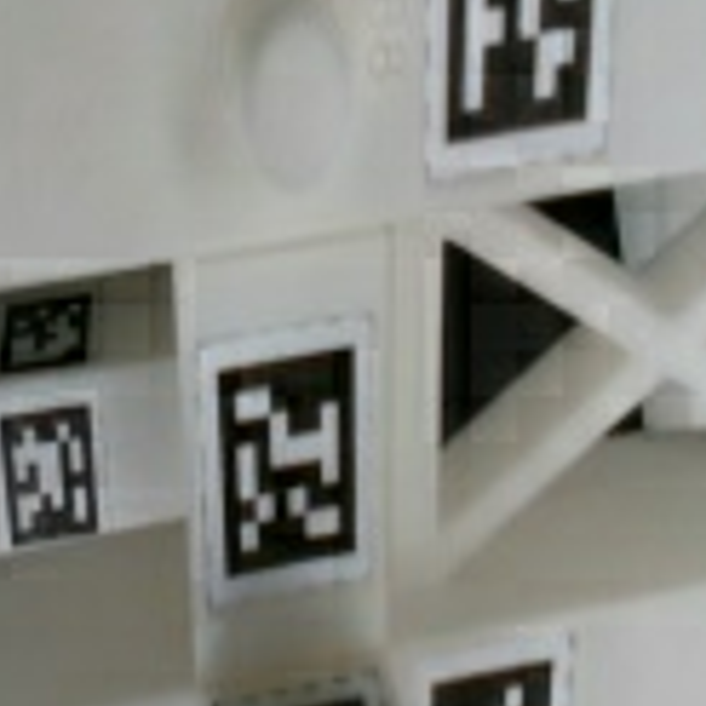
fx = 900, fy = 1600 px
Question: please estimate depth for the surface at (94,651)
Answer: ~5.6 inches

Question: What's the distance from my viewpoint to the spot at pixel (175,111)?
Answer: ~4.5 inches

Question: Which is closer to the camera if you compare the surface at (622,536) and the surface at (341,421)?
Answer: the surface at (341,421)

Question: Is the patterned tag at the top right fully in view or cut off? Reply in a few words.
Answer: Cut off by the top edge

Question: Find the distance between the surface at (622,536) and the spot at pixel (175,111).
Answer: ~3.5 inches

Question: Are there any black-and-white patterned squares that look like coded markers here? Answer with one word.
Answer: Yes

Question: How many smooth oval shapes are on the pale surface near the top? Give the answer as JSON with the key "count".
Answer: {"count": 1}

